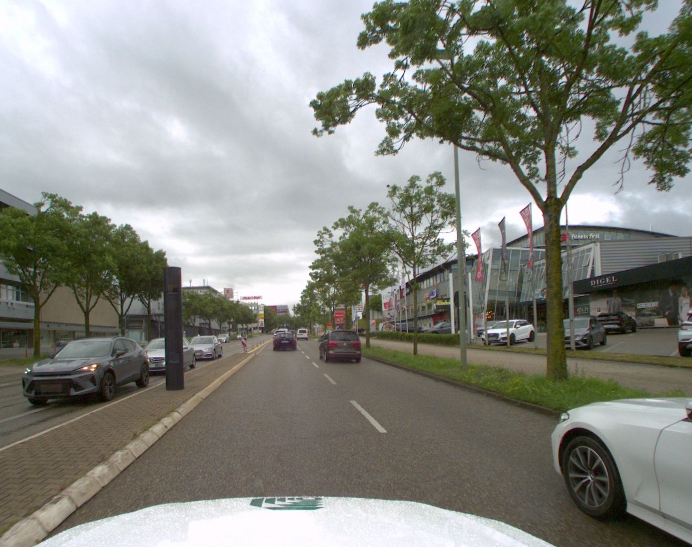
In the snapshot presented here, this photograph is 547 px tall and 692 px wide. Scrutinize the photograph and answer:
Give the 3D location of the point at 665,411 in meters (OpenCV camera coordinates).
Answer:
(2.20, 0.98, 3.36)

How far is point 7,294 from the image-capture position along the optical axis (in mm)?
42235

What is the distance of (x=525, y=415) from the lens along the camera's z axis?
8037 millimetres

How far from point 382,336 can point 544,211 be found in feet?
143

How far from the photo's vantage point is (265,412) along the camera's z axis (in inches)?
308

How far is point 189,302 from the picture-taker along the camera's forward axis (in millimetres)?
67601

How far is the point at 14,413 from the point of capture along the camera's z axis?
7.76 m

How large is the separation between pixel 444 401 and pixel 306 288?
40.1 meters

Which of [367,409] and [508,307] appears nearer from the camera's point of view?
[367,409]

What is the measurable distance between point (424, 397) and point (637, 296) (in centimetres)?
3294

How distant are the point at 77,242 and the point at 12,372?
33.9ft

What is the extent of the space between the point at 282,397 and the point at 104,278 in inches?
1196

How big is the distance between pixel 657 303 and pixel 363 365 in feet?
85.8

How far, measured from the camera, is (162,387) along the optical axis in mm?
10697

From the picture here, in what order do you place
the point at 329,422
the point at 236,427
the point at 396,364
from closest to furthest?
the point at 236,427 < the point at 329,422 < the point at 396,364

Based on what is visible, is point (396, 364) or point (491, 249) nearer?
point (396, 364)

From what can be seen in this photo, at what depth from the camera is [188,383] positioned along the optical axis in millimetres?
11314

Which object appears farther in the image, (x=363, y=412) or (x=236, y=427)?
(x=363, y=412)

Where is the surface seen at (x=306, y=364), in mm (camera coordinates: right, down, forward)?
(-1853, 4058, 19339)

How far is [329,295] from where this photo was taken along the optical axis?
50.9 metres

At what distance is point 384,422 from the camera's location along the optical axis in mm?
7178

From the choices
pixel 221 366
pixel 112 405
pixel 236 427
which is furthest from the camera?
pixel 221 366

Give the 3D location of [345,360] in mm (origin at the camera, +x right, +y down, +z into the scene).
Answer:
(-128, 4488, 22662)
